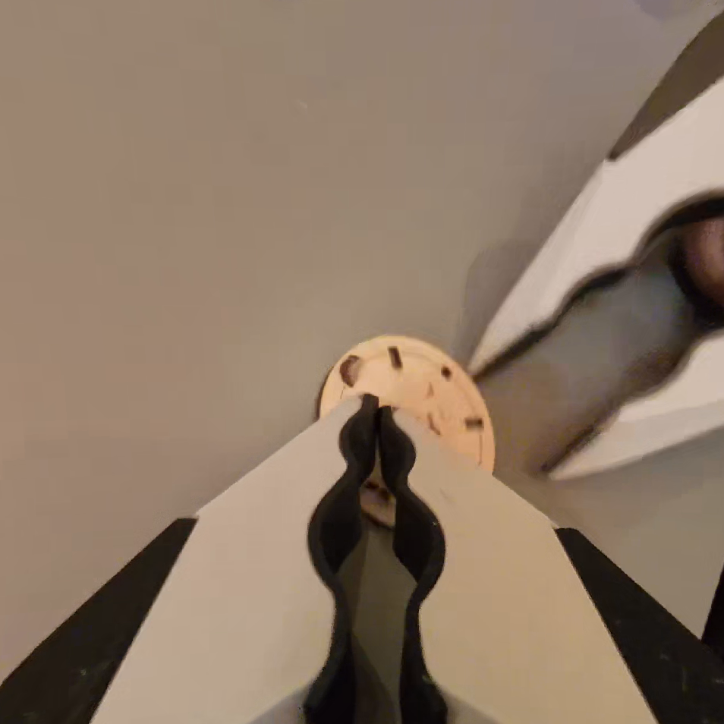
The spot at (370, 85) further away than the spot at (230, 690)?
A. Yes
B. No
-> A. Yes
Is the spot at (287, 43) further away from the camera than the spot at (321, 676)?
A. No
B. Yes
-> B. Yes
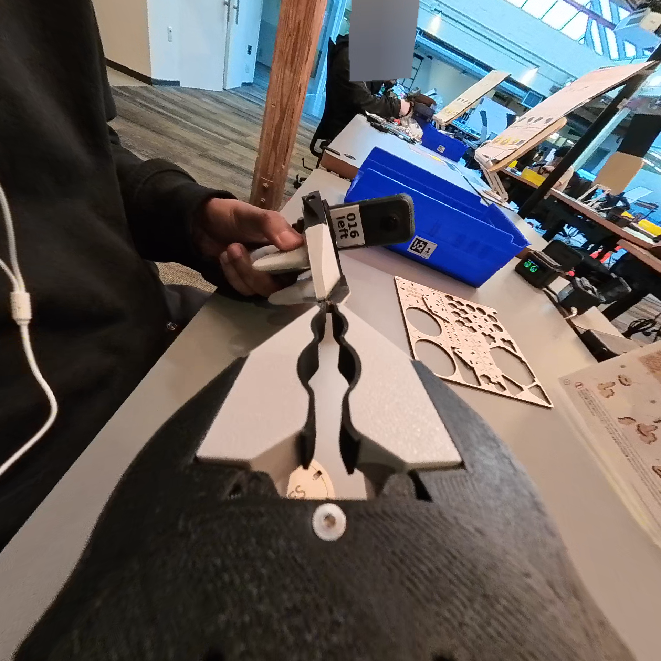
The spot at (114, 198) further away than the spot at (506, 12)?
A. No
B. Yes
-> A. No
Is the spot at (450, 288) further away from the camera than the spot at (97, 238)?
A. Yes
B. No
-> A. Yes
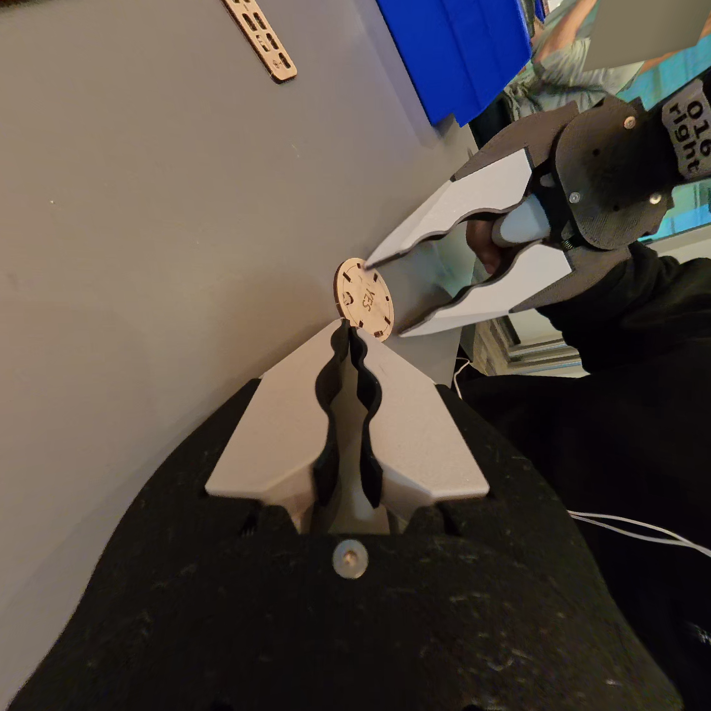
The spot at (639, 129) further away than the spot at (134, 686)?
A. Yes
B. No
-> A. Yes
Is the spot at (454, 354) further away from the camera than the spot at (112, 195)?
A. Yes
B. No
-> A. Yes
